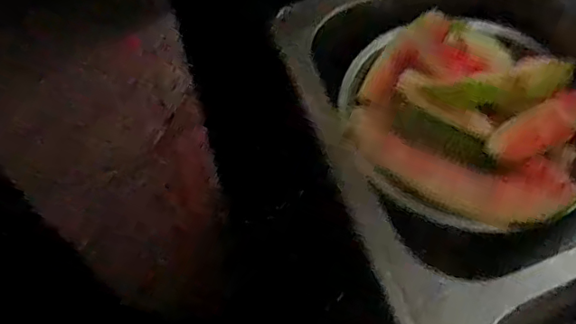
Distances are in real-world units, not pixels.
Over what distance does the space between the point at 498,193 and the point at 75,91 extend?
1.603ft

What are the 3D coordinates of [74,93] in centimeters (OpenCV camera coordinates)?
(-22.2, -7.5, 61.1)

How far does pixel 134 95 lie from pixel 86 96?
5.7cm

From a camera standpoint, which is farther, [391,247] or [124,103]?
[124,103]

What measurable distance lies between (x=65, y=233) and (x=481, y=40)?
0.59m

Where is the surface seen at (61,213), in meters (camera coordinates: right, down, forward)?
(-0.230, 0.051, 0.606)

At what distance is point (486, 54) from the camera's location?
28.69 inches

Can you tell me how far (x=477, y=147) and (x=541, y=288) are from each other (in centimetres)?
18.6

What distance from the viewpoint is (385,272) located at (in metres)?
0.57

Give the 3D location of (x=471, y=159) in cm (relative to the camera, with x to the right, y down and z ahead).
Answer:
(22.7, -0.3, 64.1)

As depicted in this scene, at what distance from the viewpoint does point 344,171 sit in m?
0.62

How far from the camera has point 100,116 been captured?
0.62 metres

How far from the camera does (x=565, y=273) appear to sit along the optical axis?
521 millimetres

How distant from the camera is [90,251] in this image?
0.62 meters

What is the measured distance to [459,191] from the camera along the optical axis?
2.088 feet

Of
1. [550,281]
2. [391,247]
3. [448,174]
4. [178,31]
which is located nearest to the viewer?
[550,281]

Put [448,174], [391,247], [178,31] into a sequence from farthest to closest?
[178,31] > [448,174] > [391,247]

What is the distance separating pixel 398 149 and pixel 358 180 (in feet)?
0.26

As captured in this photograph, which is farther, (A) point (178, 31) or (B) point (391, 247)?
(A) point (178, 31)

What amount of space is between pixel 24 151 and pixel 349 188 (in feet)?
1.08

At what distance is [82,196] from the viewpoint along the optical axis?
614 millimetres

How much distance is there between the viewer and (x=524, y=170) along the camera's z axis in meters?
0.62

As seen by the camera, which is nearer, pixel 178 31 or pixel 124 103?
pixel 124 103
